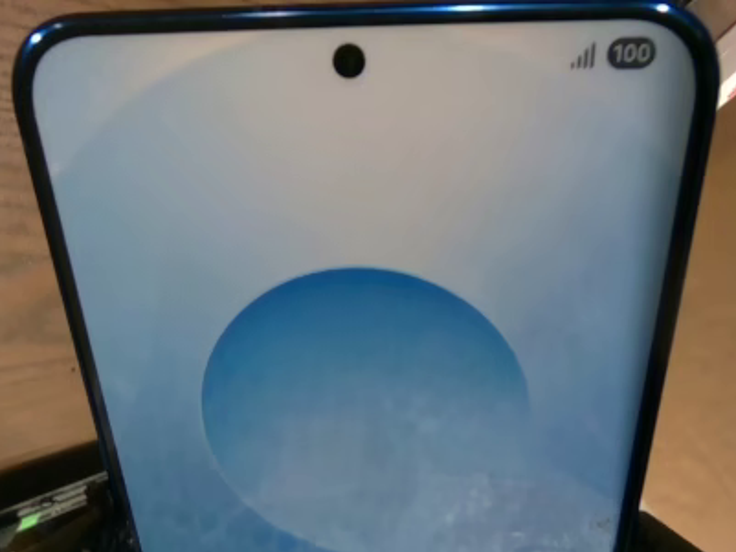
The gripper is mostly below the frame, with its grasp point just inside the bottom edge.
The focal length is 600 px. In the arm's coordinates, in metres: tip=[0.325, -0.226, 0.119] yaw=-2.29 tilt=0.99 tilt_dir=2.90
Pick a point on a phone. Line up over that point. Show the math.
Phone: at (368, 193)
Where the gripper would land: (372, 542)
Offset right in the image ≈ 0.022 m
Offset up in the image ≈ 0.040 m
Image right, in the arm's axes = (cos(yaw), sin(yaw)) = (cos(-2.29), sin(-2.29)) = (-0.659, -0.752)
Image up, in the arm's axes = (-sin(yaw), cos(yaw)) = (0.752, -0.659)
Move = offset right × image right + offset up × image up = 0.022 × (-0.659, -0.752) + 0.040 × (0.752, -0.659) = (0.016, -0.043) m
Goal = tip + move = (0.325, -0.226) + (0.016, -0.043) = (0.341, -0.269) m
Distance to move = √(0.016² + (-0.043)²) = 0.046 m
Lined up before moving (within 0.02 m)? 0.046 ≥ 0.02, so no
